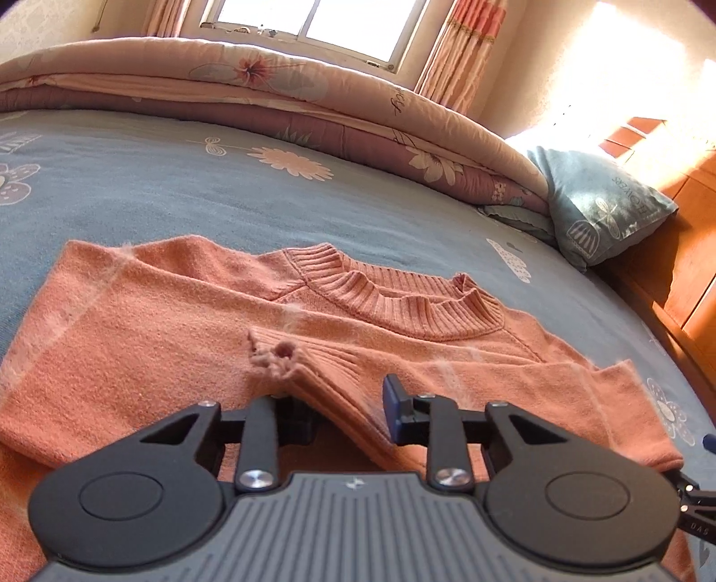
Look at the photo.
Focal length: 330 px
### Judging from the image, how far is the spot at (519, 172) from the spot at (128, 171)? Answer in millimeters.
Approx. 871 mm.

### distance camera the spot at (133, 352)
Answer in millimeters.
Approx. 130 mm.

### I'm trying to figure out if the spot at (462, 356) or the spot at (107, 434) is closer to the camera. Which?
The spot at (107, 434).

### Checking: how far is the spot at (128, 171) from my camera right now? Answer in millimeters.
Approx. 301 mm.

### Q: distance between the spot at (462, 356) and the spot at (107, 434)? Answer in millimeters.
Approx. 214 mm.

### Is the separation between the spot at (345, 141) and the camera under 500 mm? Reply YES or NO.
NO.

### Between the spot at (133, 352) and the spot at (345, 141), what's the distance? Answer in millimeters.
Approx. 665 mm.

